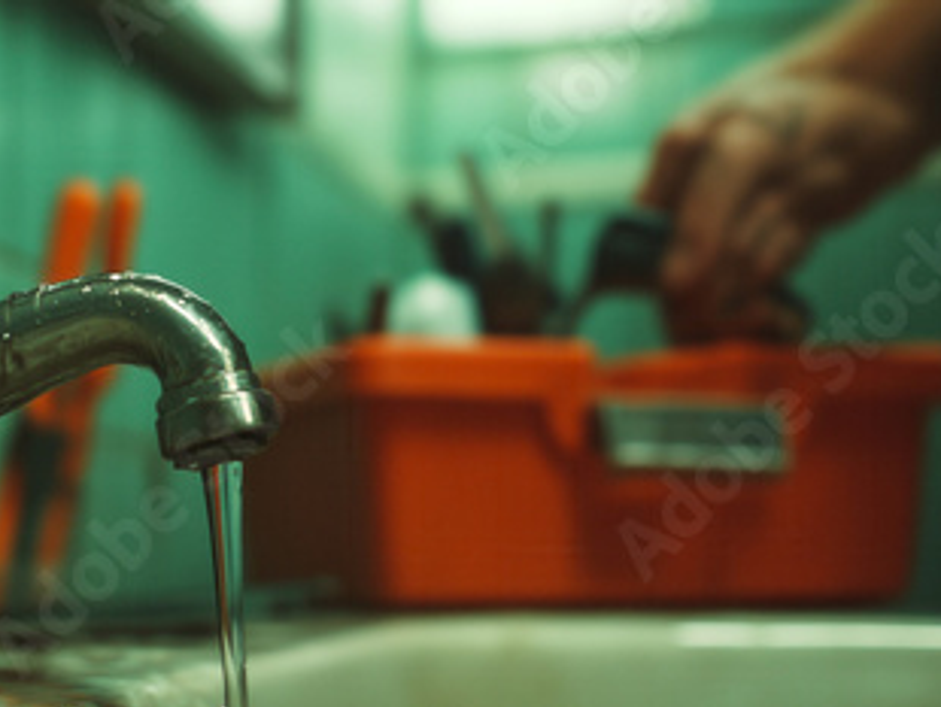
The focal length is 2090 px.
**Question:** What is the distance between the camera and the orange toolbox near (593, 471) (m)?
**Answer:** It's 0.88m away.

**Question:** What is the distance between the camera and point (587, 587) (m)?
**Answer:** It's 0.89m away.

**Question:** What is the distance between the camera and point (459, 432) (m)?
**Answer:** It's 0.87m away.

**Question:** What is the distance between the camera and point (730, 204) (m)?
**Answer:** It's 1.09m away.

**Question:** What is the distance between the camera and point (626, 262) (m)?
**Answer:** It's 0.97m away.

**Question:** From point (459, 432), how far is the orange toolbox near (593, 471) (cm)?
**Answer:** Straight line: 6cm.

